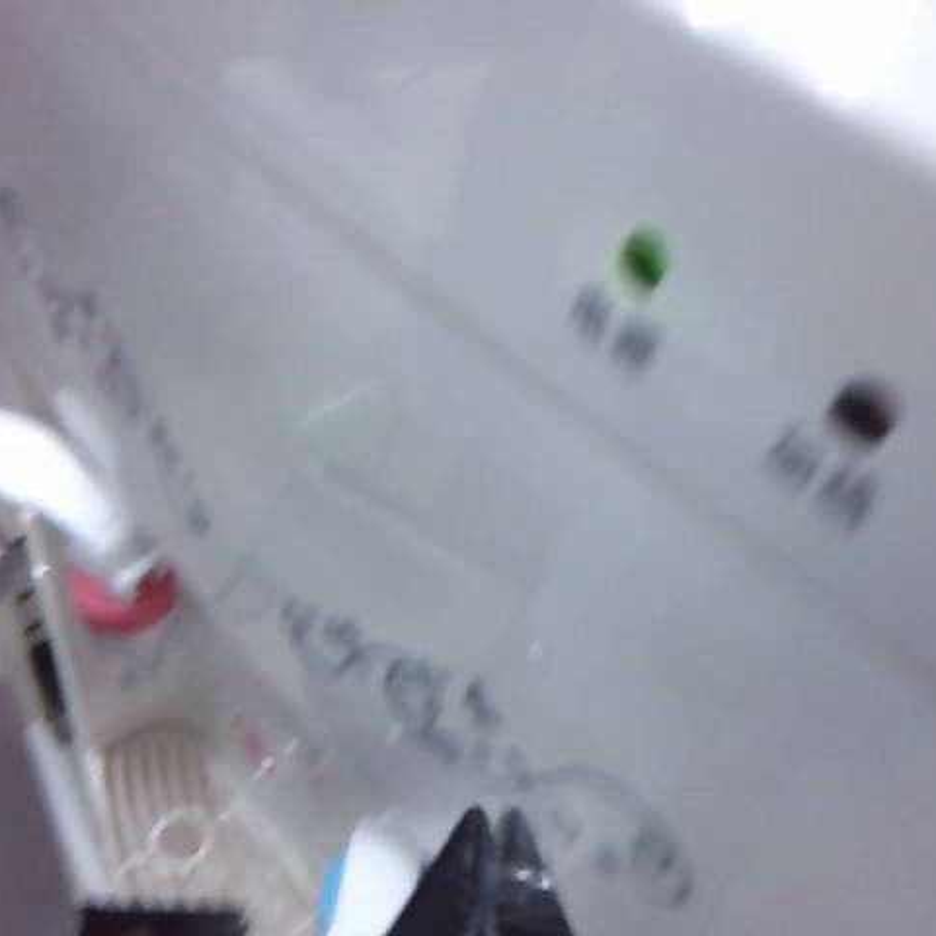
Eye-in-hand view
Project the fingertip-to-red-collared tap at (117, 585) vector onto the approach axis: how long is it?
4.1 inches

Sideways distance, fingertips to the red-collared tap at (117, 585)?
4.1 inches to the left

